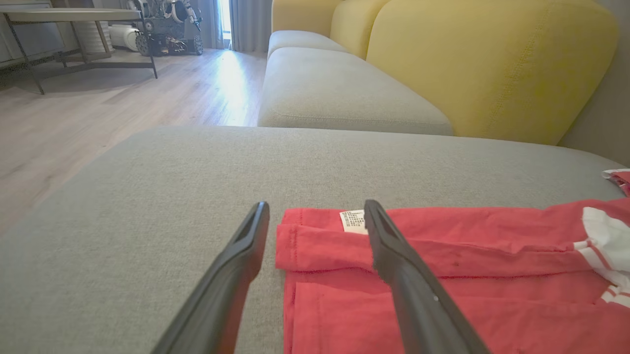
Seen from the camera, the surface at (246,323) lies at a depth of 6.7 in.
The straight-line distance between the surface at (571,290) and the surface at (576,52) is 26.1 in.
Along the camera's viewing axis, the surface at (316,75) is 33.7 in out.
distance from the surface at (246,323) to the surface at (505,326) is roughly 7.7 in
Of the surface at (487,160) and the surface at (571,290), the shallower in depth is the surface at (571,290).
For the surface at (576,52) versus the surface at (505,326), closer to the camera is the surface at (505,326).
